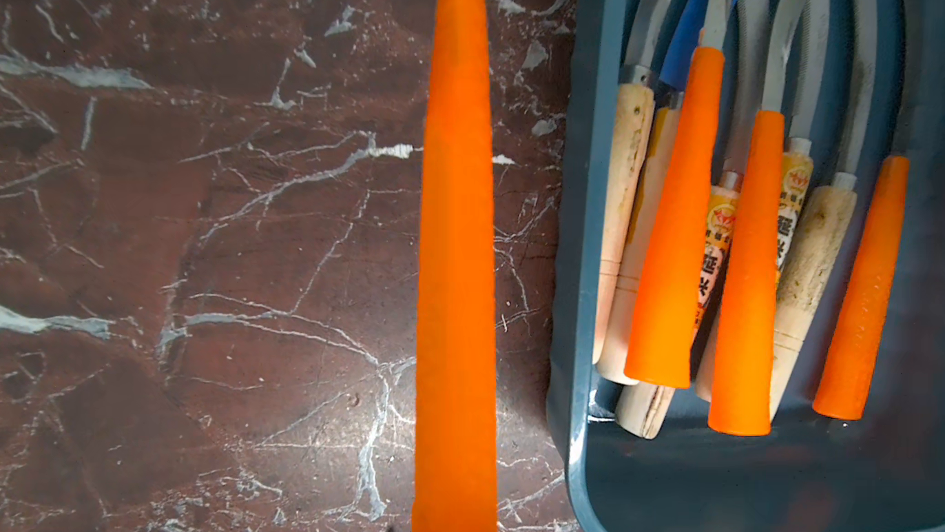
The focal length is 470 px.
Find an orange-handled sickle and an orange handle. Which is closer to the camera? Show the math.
Orange-handled sickle: pixel (454, 512), depth ≈ 8.7 cm
Orange handle: pixel (854, 348), depth ≈ 27.2 cm
Depths: 8.7 < 27.2
Closer: orange-handled sickle
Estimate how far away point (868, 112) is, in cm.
26.3
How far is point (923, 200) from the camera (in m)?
0.269
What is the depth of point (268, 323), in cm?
22.8
